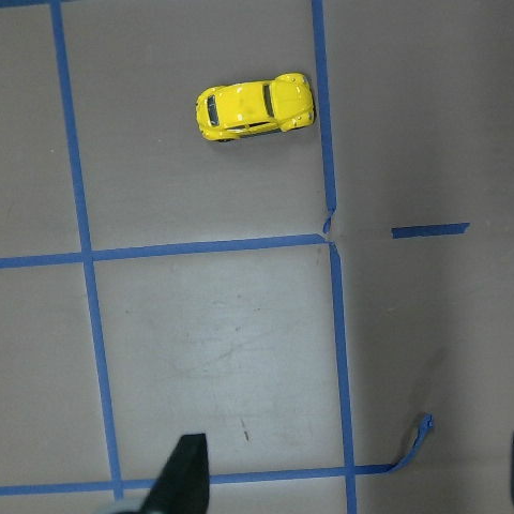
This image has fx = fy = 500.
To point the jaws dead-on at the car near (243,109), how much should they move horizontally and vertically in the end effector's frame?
Left by 8.2 centimetres, then up by 15.8 centimetres.
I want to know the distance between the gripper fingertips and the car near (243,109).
33.8 centimetres.
